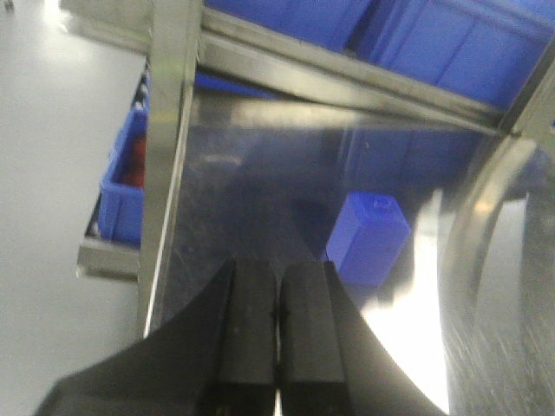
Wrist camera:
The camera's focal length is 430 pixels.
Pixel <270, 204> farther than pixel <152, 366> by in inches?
14.8 inches

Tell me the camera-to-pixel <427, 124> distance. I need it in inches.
28.8 inches

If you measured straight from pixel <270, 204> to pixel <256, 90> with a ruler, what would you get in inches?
11.5 inches

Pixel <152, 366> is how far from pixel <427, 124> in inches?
29.1 inches

